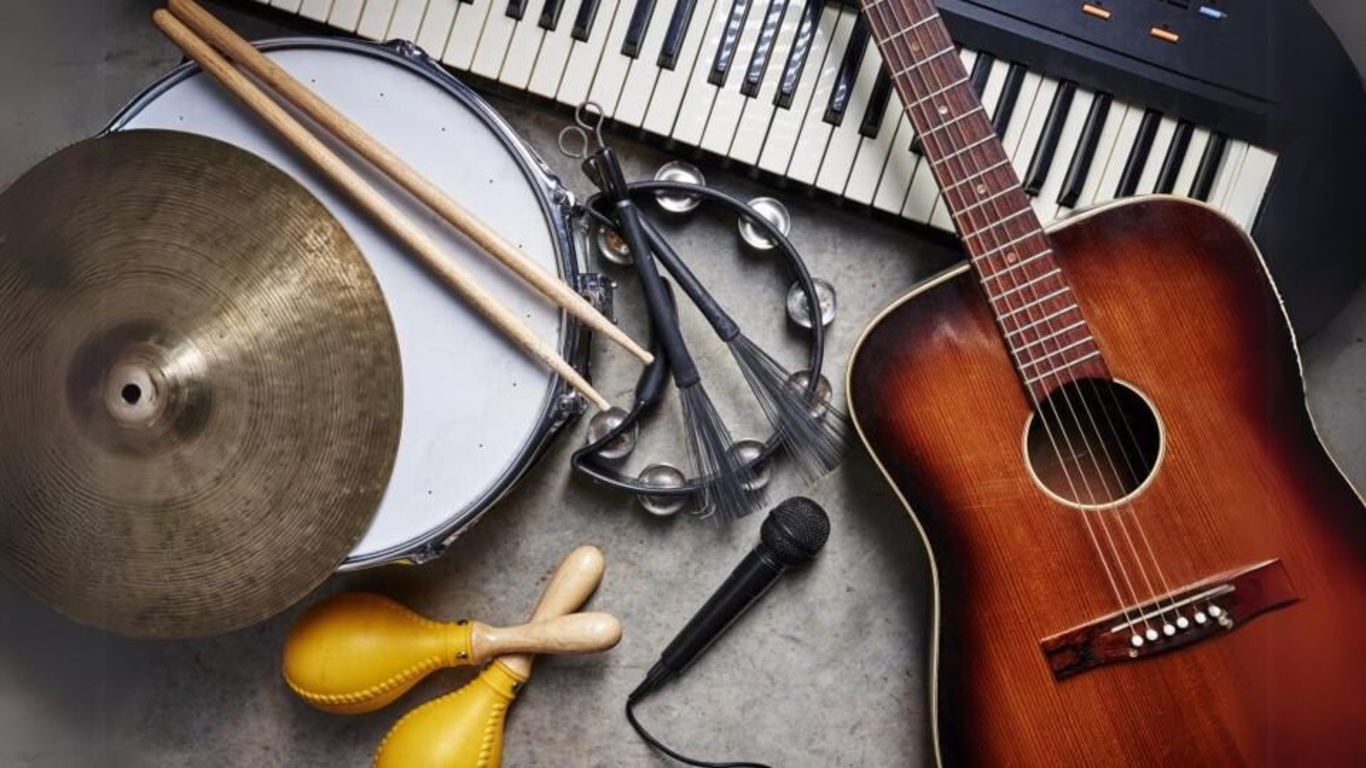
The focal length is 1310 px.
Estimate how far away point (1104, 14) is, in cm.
91.9
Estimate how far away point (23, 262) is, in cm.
80.4
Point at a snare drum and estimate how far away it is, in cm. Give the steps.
Pixel: (434, 326)
Endpoints: (332, 40), (511, 484)
Size in pixels = √((511 - 332)² + (484 - 40)²) = 479 px
Real size ≈ 32.4 cm
Depth = focal length · real size / size in pixels = 1310 · 32.4 / 479 = 88.6 cm
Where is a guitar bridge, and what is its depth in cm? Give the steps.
Pixel: (1171, 620)
Endpoints: (1049, 660), (1288, 580)
Size in pixels = √((1288 - 1049)² + (660 - 580)²) = 252 px
Real size ≈ 16.5 cm
Depth = focal length · real size / size in pixels = 1310 · 16.5 / 252 = 85.8 cm
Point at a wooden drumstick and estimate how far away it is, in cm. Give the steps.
Pixel: (370, 198)
Endpoints: (152, 14), (609, 407)
Size in pixels = √((609 - 152)² + (407 - 14)²) = 603 px
Real size ≈ 40.3 cm
Depth = focal length · real size / size in pixels = 1310 · 40.3 / 603 = 87.6 cm
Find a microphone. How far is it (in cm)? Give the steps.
Pixel: (744, 585)
Endpoints: (633, 700), (820, 505)
Size in pixels = √((820 - 633)² + (700 - 505)²) = 270 px
Real size ≈ 20.0 cm
Depth = focal length · real size / size in pixels = 1310 · 20.0 / 270 = 97.0 cm
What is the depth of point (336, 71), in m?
0.90
